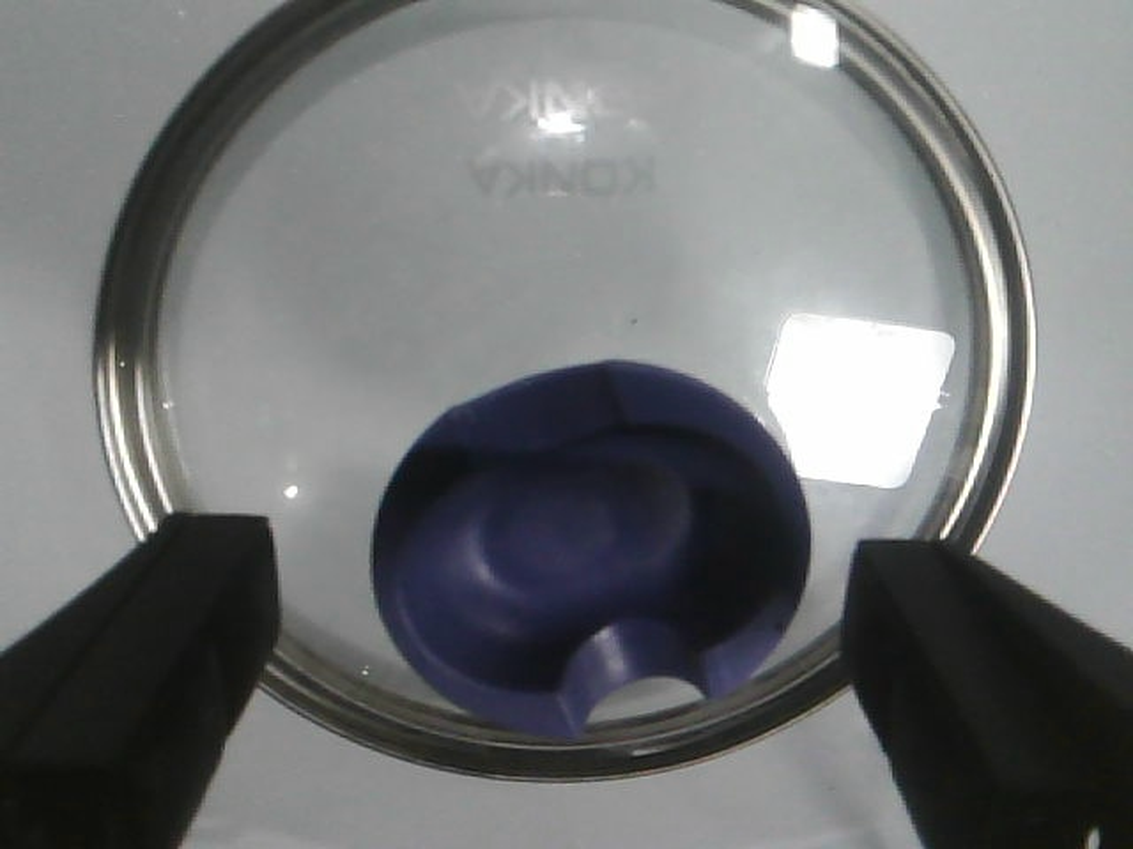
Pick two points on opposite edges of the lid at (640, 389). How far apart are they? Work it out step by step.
Actual span ≈ 18.1 cm
Edge pixels: (100, 389), (1027, 389)
Span in the image = 1027 − 100 = 927 px
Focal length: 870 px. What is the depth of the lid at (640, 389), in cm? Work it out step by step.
Distance = focal length × actual span / span in the image = 870 × 18.1 / 927 = 17.0 cm
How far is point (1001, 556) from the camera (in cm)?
19.4
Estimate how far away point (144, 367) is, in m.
0.170
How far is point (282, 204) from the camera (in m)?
0.162
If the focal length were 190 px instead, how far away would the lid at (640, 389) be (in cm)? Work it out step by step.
Distance = focal length × actual span / span in the image = 190 × 18.1 / 927 = 3.7 cm
